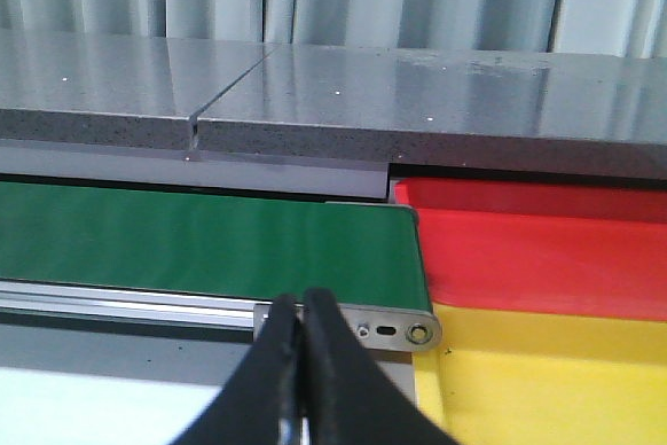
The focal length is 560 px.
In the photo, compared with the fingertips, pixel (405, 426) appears lower.
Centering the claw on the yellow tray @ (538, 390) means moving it 0.154 metres right and 0.189 metres down.
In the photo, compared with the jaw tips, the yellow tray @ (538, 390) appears lower.
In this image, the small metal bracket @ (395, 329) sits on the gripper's right.
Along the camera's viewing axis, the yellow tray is 0.374 metres out.
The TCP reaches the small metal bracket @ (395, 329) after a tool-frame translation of 0.056 metres right, 0.133 metres down and 0.192 metres forward.
